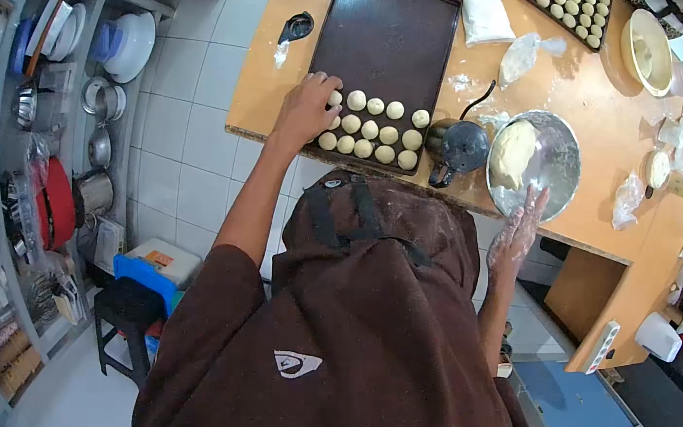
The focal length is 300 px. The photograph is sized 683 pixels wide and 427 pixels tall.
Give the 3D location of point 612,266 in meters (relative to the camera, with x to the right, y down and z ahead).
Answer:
(1.204, 0.269, 0.918)

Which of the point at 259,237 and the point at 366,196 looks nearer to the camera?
the point at 259,237

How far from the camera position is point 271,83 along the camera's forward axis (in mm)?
524

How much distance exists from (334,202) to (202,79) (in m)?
1.195

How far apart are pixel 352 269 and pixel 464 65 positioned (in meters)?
0.441

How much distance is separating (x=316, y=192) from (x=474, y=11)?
44.8cm

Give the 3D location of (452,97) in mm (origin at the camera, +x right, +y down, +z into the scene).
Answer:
(206, -221, 511)

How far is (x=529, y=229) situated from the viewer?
0.408 m

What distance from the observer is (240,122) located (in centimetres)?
55.0

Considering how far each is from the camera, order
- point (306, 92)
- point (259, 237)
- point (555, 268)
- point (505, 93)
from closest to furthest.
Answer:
point (259, 237) < point (306, 92) < point (505, 93) < point (555, 268)

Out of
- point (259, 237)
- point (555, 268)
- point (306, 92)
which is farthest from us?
point (555, 268)

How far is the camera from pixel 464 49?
476mm

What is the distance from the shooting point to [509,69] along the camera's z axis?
0.437 m

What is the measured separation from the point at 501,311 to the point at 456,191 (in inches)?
10.23

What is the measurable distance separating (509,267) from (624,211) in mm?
471

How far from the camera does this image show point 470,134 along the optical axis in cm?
42.5

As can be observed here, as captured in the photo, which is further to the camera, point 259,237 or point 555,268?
point 555,268

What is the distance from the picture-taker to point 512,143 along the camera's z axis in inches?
17.42

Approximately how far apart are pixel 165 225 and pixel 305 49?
52.34 inches

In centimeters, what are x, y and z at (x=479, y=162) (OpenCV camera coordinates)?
(21.8, -8.1, 43.6)

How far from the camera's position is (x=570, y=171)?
18.69 inches

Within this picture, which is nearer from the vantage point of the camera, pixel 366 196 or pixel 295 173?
pixel 366 196

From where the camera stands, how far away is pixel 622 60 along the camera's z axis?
425 millimetres
